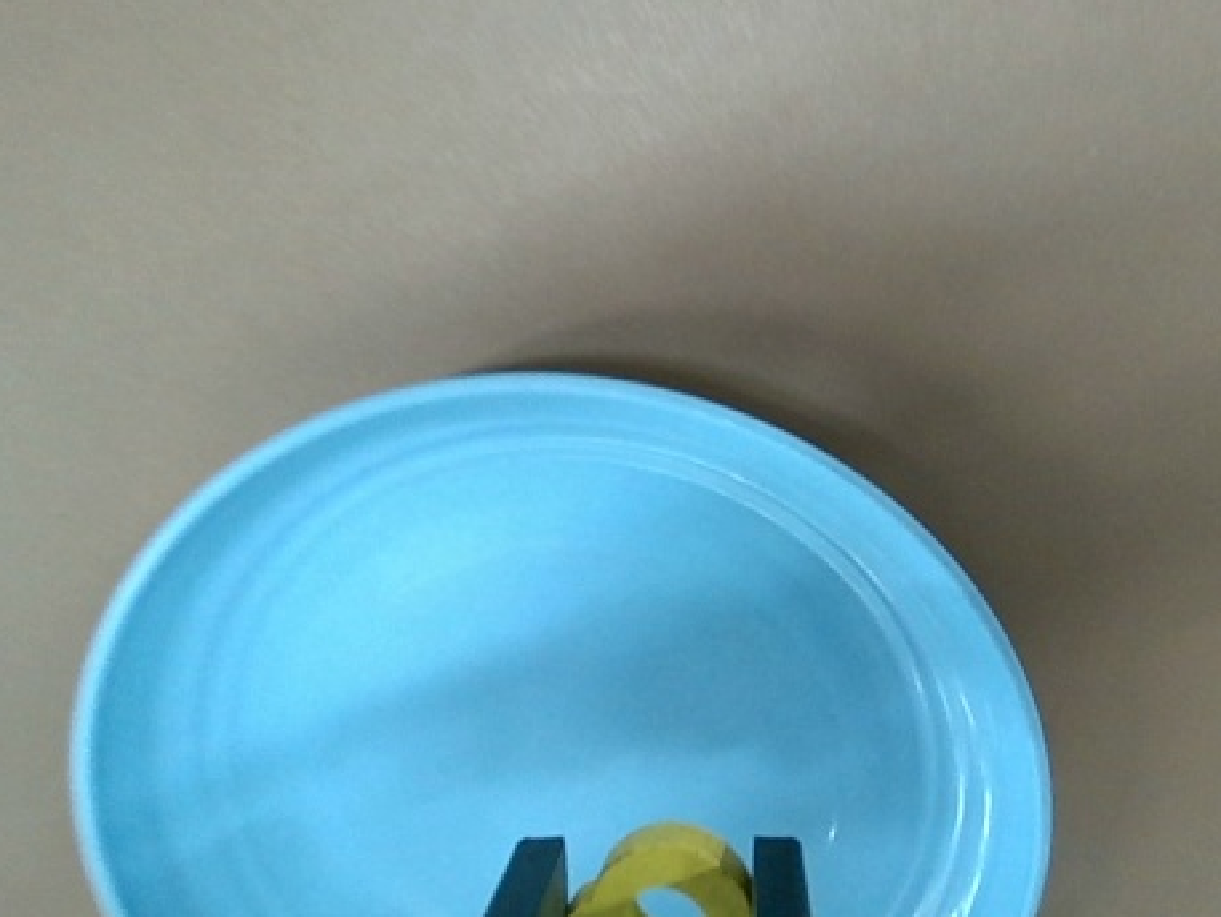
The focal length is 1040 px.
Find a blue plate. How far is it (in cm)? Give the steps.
Pixel: (478, 614)
Edges: (80, 697), (1024, 689)
Span in pixels = √((1024 − 80)² + (697 − 689)²) = 944 px
Actual span ≈ 18.2 cm
Depth = focal length × actual span / span in pixels = 1040 × 18.2 / 944 = 20.1 cm
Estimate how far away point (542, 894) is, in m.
0.143
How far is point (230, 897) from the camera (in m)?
0.226
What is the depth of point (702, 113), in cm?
18.8
